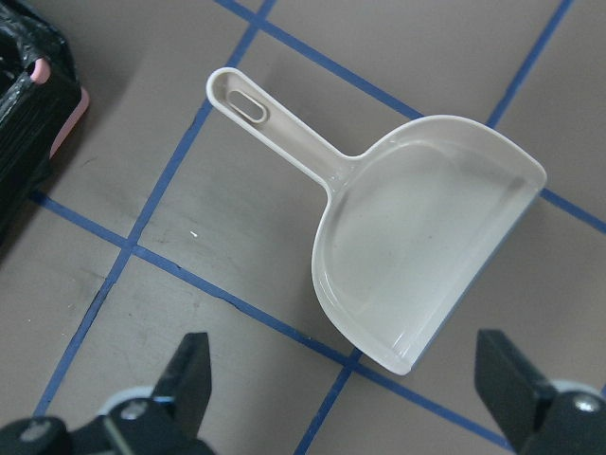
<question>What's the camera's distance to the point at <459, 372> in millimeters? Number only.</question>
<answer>430</answer>
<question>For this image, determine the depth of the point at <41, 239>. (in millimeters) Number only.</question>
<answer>413</answer>
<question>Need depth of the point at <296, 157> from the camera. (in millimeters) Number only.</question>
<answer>388</answer>
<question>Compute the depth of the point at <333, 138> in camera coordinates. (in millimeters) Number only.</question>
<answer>414</answer>
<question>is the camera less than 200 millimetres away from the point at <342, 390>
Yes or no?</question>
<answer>no</answer>
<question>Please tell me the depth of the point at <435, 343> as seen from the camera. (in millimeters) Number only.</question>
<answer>428</answer>
